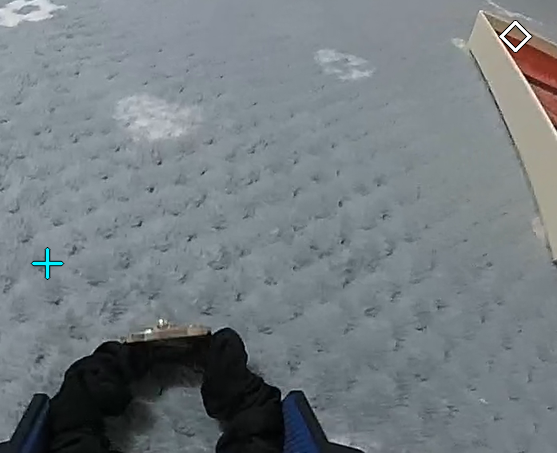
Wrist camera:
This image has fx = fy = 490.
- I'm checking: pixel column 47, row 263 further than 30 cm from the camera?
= No
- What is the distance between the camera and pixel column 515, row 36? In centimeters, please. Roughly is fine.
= 35
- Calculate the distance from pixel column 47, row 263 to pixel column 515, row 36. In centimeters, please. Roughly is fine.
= 38
